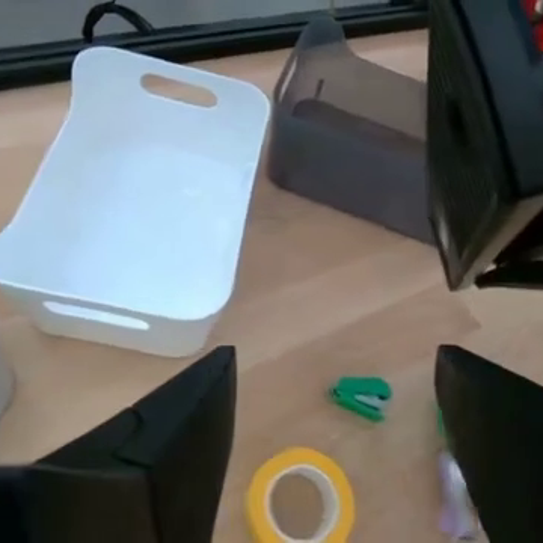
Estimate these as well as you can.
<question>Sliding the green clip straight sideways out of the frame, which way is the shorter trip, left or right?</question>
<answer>right</answer>
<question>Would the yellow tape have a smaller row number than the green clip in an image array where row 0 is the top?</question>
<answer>no</answer>
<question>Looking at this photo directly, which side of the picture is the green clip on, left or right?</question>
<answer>right</answer>
